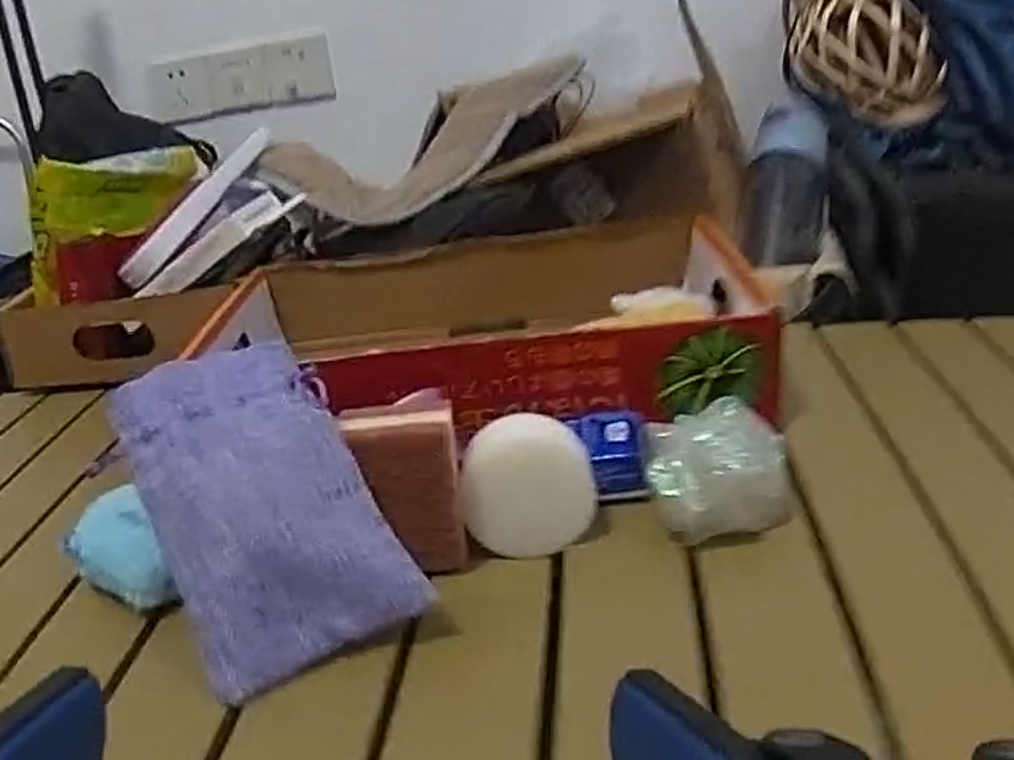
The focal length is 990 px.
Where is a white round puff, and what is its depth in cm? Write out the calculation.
Location: (530, 484)
Edges: (509, 414), (541, 558)
Apparent size = sqrt((541 - 509)**2 + (558 - 414)**2) = 148 px
Real size ~ 6.6 cm
Depth = focal length * real size / apparent size = 990 * 6.6 / 148 = 44.1 cm
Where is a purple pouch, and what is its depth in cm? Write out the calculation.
Location: (271, 531)
Edges: (190, 358), (331, 656)
Apparent size = sqrt((331 - 190)**2 + (656 - 358)**2) = 330 px
Real size ~ 13.9 cm
Depth = focal length * real size / apparent size = 990 * 13.9 / 330 = 41.7 cm
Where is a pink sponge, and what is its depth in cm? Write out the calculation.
Location: (417, 478)
Edges: (392, 403), (434, 573)
Apparent size = sqrt((434 - 392)**2 + (573 - 403)**2) = 175 px
Real size ~ 7.8 cm
Depth = focal length * real size / apparent size = 990 * 7.8 / 175 = 44.1 cm
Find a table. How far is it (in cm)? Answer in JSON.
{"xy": [954, 451], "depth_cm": 44.7}
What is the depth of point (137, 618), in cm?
44.7
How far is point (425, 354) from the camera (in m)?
0.50
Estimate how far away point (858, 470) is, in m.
0.45
